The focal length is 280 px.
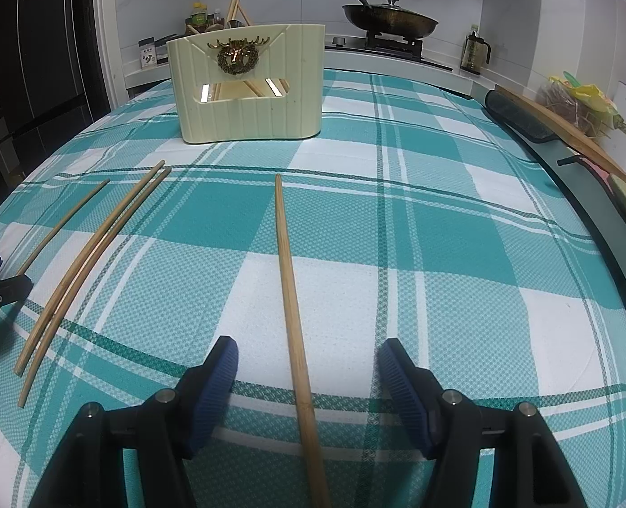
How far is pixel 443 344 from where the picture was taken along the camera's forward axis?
0.404ft

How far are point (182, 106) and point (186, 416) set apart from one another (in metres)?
0.287

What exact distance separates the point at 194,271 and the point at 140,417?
101mm

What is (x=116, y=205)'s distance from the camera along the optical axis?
0.193m

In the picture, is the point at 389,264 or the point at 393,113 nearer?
the point at 389,264

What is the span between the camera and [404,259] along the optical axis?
16.1 centimetres

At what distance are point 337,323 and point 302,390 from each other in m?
0.038

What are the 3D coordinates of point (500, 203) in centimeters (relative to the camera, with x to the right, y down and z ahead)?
(17.6, -5.0, 21.4)

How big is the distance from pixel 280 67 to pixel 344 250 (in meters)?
0.188

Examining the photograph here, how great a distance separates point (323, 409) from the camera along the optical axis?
102 millimetres

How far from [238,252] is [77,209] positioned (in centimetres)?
19.6

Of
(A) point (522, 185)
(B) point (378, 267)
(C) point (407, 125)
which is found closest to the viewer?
(B) point (378, 267)

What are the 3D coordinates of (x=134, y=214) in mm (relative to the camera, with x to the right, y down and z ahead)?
(-143, -34, 187)

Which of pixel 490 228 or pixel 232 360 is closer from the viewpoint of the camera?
pixel 232 360

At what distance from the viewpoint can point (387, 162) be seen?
0.804 ft

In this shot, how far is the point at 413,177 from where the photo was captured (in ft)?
0.756

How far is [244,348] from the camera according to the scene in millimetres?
120

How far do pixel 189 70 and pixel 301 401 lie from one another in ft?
0.953

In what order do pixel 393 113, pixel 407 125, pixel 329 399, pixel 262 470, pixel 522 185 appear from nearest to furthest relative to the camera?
pixel 262 470 < pixel 329 399 < pixel 522 185 < pixel 407 125 < pixel 393 113

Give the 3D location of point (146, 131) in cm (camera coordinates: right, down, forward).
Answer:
(-23.9, -18.2, 31.8)

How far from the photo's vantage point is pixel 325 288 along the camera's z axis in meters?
0.145

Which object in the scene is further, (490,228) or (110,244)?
(490,228)

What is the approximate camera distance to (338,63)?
570mm
